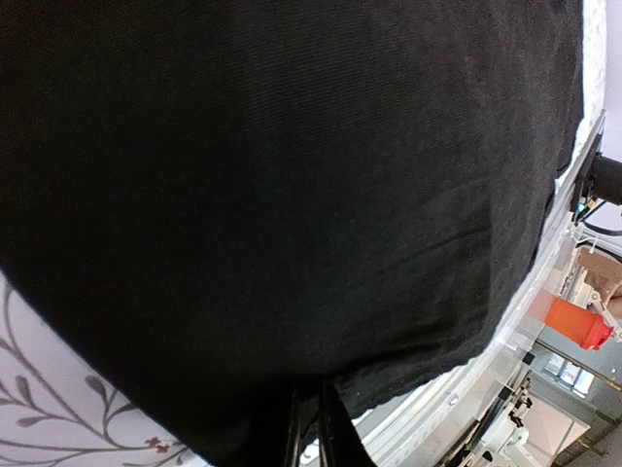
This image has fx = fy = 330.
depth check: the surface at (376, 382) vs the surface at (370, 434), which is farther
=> The surface at (370, 434)
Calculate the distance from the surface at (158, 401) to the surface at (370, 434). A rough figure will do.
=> Approximately 134 millimeters
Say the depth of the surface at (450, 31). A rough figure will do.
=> Approximately 68 millimeters
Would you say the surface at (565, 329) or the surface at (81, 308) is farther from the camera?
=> The surface at (565, 329)
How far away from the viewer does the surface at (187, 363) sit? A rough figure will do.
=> Approximately 66 millimeters
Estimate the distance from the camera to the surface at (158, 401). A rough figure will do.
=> Approximately 65 millimeters
